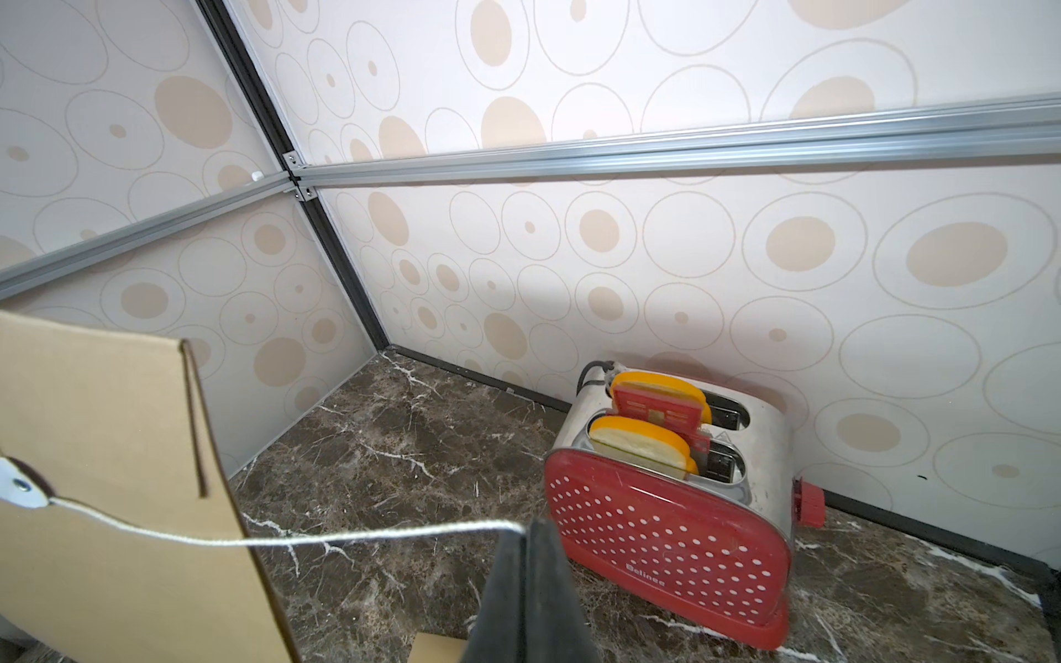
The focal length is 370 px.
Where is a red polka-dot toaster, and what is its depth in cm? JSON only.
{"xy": [687, 537], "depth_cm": 34.4}
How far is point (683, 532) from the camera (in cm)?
34.4
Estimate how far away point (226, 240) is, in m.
0.71
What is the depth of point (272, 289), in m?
0.80
